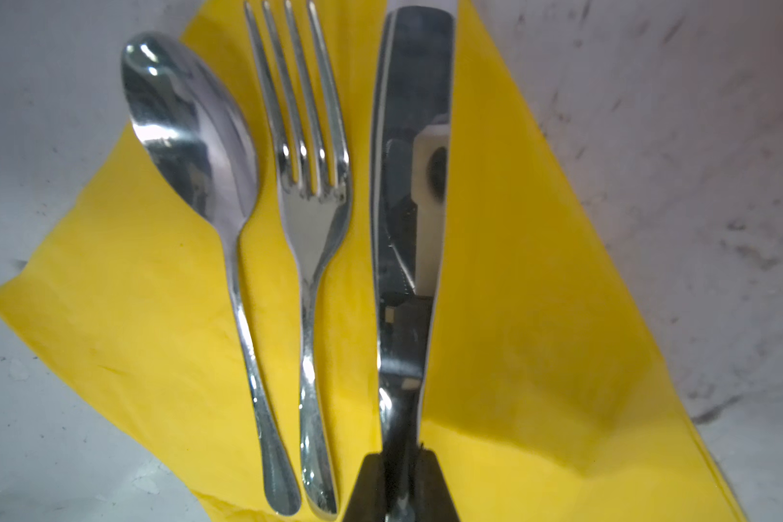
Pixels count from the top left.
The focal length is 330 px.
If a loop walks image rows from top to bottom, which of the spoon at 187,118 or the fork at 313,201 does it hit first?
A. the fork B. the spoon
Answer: B
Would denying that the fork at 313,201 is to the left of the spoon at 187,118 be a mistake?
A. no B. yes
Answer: A
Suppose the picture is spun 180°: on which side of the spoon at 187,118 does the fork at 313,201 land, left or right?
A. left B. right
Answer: A
